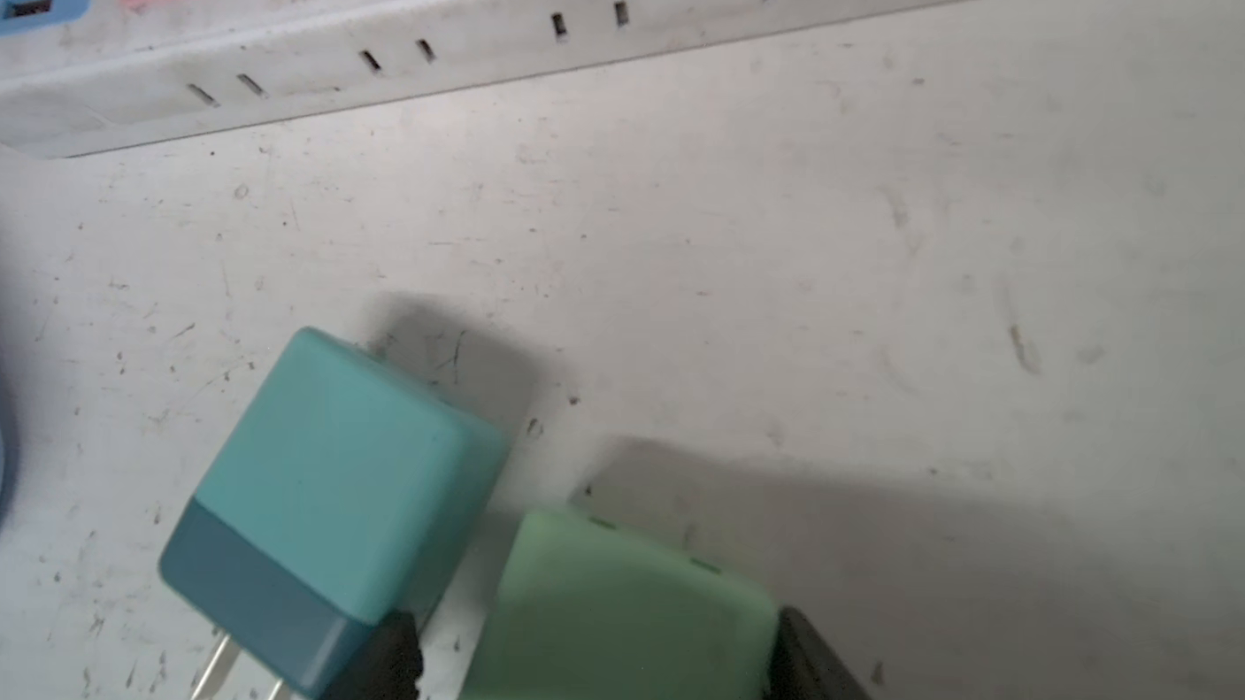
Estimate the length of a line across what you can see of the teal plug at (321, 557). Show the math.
Actual size ≈ 4.4 cm
Edges: (199, 485), (425, 619)
Apparent size = √((425 - 199)² + (619 - 485)²) = 263 px
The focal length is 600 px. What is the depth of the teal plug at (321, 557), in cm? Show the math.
Distance from the camera = focal length × actual size / apparent size = 600 × 4.4 / 263 = 10.0 cm
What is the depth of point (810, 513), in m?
0.11
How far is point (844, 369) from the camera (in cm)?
11.1
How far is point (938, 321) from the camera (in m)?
0.11
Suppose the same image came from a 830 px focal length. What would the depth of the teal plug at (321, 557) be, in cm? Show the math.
Distance from the camera = focal length × actual size / apparent size = 830 × 4.4 / 263 = 13.9 cm
